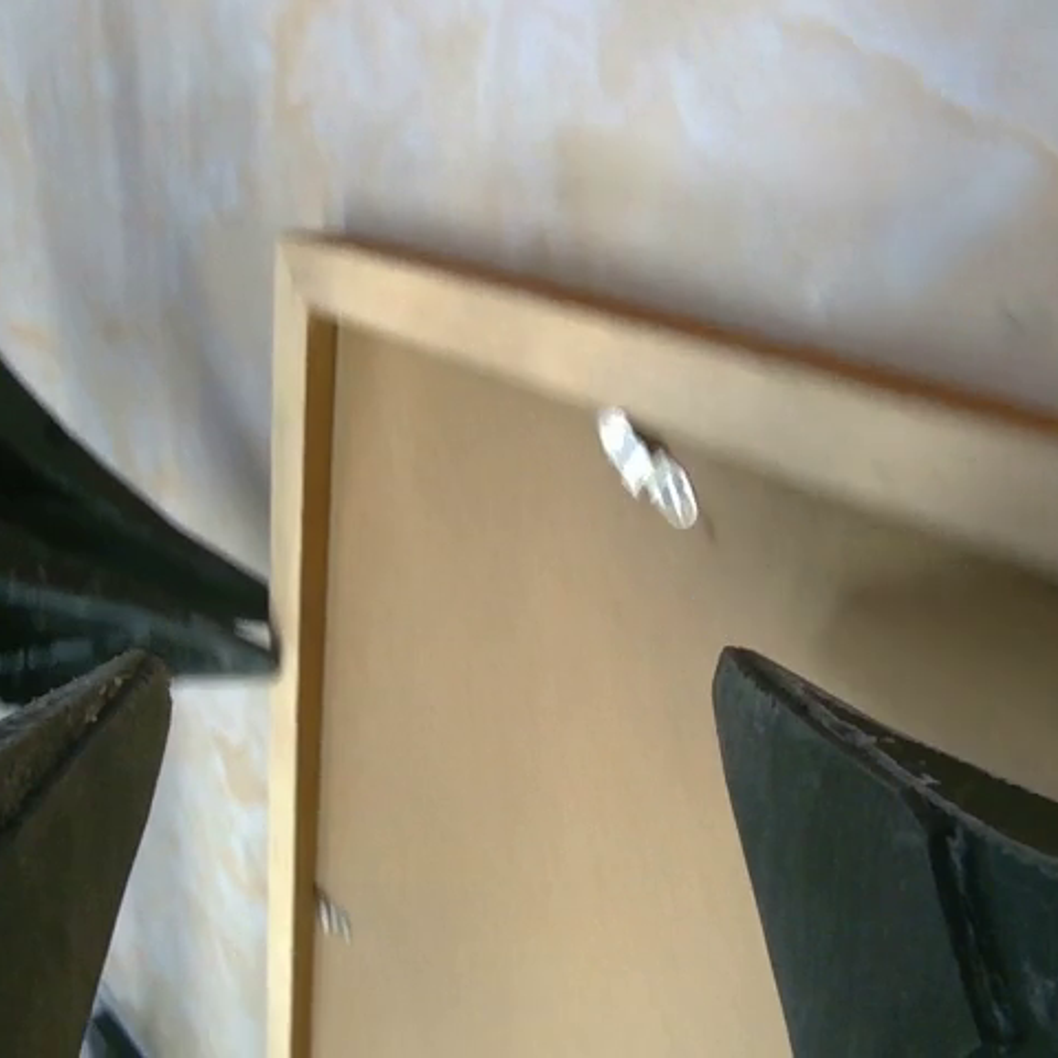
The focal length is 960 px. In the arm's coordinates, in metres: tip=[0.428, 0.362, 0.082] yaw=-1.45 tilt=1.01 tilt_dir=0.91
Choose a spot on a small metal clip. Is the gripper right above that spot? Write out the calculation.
Small metal clip: pixel (649, 472)
Where the gripper would land: (644, 604)
Gap right in the picture ≈ -0.001 m
Gap up in the picture ≈ 0.026 m
Picture right, in the arm's axes = (cos(yaw), sin(yaw)) = (cos(-1.45), sin(-1.45)) = (0.121, -0.993)
Picture up, in the arm's axes = (-sin(yaw), cos(yaw)) = (0.993, 0.121)
Move = gap right · picture right + gap up · picture up = -0.001 · (0.121, -0.993) + 0.026 · (0.993, 0.121) = (0.026, 0.004) m
Target = tip + move = (0.428, 0.362) + (0.026, 0.004) = (0.454, 0.366) m
Length of the move = √(0.026² + 0.004²) = 0.026 m
Lined up (within 0.02 m)? 0.026 ≥ 0.02, so no
